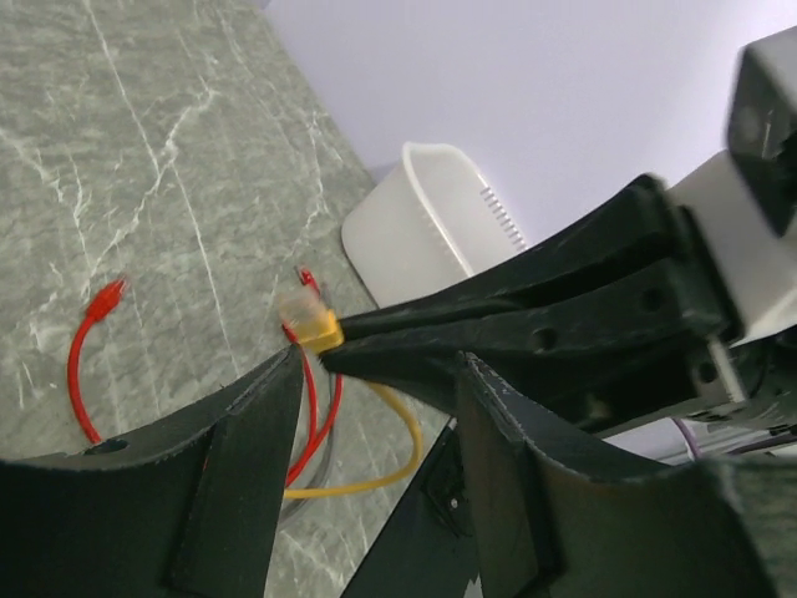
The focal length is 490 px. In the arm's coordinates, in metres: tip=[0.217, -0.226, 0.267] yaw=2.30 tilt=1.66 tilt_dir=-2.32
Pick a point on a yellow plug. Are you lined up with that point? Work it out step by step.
Yellow plug: pixel (305, 314)
Going straight down, the gripper lands at: (64, 559)
Offset right in the picture ≈ -0.021 m (measured parallel to the ground, though from here the point appears right of the landing spot)
Offset up in the picture ≈ 0.012 m
Picture right, in the arm's axes = (cos(yaw), sin(yaw)) = (cos(2.30), sin(2.30)) = (-0.666, 0.746)
Picture up, in the arm's axes = (-sin(yaw), cos(yaw)) = (-0.746, -0.666)
Move = offset right × picture right + offset up × picture up = -0.021 × (-0.666, 0.746) + 0.012 × (-0.746, -0.666) = (0.005, -0.024) m
Goal = tip + move = (0.217, -0.226) + (0.005, -0.024) = (0.222, -0.250) m
Length of the move = √(0.005² + (-0.024)²) = 0.025 m
Lined up (within 0.02 m)? 0.025 ≥ 0.02, so no
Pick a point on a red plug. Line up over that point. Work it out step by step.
Red plug: pixel (106, 299)
Going straight down, the gripper lands at: (64, 559)
Offset right in the picture ≈ -0.056 m (measured parallel to the ground, though from here the point appears right of the landing spot)
Offset up in the picture ≈ 0.160 m
Picture right, in the arm's axes = (cos(yaw), sin(yaw)) = (cos(2.30), sin(2.30)) = (-0.666, 0.746)
Picture up, in the arm's axes = (-sin(yaw), cos(yaw)) = (-0.746, -0.666)
Move = offset right × picture right + offset up × picture up = -0.056 × (-0.666, 0.746) + 0.160 × (-0.746, -0.666) = (-0.082, -0.148) m
Goal = tip + move = (0.217, -0.226) + (-0.082, -0.148) = (0.135, -0.374) m
Length of the move = √((-0.082)² + (-0.148)²) = 0.169 m
Lined up before moving (within 0.02 m)? 0.169 ≥ 0.02, so no
